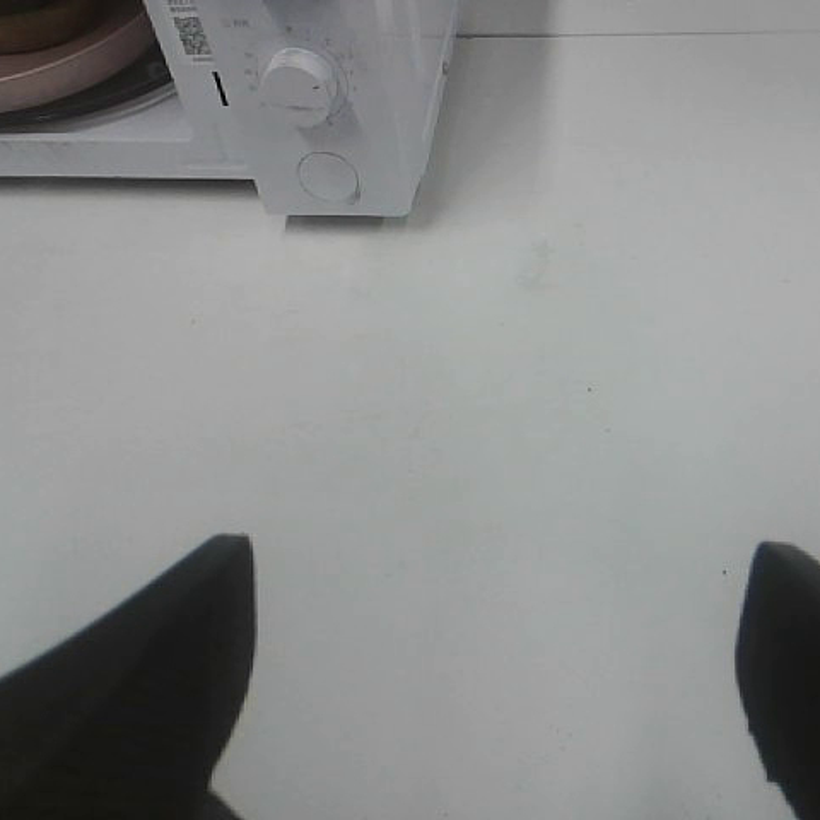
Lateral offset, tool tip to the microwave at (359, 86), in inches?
left 2.7
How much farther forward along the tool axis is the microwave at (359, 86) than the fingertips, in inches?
14.8
